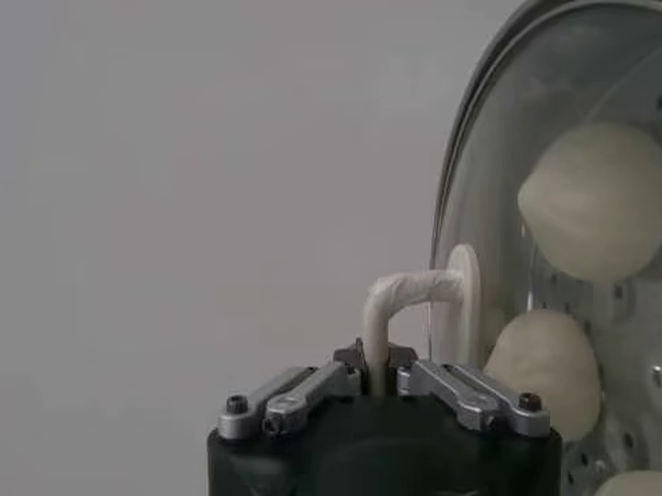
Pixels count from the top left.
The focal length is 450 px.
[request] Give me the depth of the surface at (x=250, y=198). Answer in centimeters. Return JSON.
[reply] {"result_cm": 53.4}
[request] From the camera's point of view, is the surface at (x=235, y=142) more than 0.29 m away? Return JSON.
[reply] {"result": true}
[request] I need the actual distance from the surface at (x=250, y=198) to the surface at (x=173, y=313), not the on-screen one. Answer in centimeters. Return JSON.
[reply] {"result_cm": 15.8}
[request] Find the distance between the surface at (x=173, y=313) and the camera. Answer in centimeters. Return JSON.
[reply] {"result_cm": 50.5}
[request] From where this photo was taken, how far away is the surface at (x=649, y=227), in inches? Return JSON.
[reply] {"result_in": 6.9}
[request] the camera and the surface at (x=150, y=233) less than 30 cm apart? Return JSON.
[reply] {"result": false}
